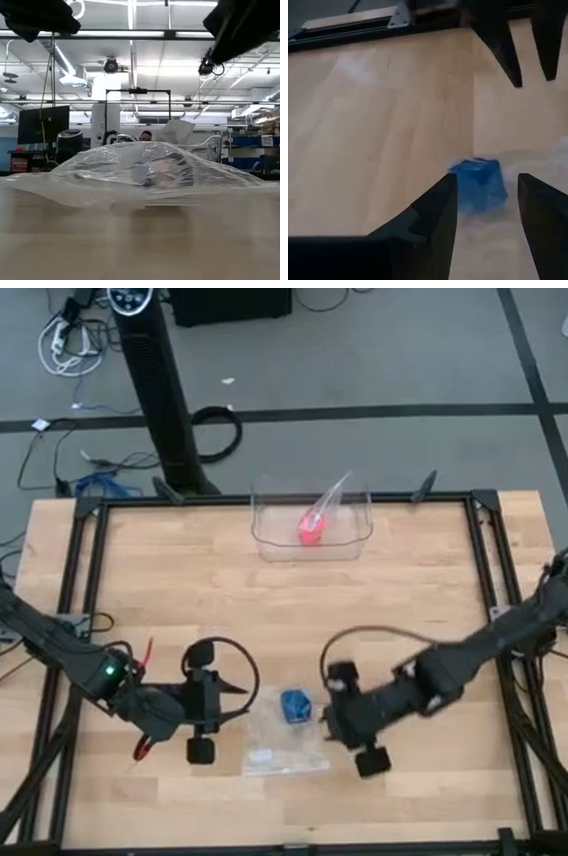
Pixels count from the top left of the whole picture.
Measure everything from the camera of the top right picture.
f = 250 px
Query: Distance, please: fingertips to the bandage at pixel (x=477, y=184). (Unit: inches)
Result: Roughly 5.5 in
